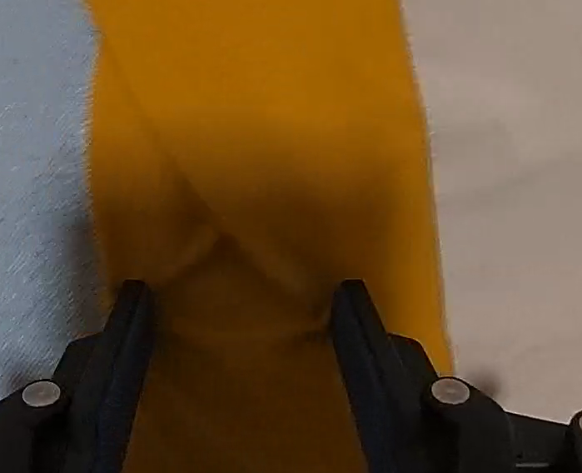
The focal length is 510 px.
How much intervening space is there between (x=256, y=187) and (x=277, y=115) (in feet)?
0.061

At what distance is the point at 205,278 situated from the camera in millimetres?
120

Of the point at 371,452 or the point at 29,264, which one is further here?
the point at 29,264

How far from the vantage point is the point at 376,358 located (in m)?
0.093

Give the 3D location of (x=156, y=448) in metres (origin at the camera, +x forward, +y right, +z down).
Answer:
(0.117, -0.032, 0.053)

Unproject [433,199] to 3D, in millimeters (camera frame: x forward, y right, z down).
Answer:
(132, 38, -9)

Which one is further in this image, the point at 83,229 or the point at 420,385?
the point at 83,229

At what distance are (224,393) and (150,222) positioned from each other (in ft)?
0.148

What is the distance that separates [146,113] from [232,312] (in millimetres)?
53

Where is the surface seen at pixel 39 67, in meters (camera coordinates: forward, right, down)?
(0.122, -0.068, -0.045)

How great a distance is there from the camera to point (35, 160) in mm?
121

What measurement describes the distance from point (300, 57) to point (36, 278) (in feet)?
0.293

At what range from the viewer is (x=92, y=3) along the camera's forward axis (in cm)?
12.0

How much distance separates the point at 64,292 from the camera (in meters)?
0.122

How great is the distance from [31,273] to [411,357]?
0.094m

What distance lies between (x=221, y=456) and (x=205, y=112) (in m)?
0.085

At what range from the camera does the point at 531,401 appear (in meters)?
0.132

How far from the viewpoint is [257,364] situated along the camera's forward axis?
120 millimetres

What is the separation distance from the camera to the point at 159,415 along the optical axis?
0.385ft

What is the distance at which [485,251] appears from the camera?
0.132 m
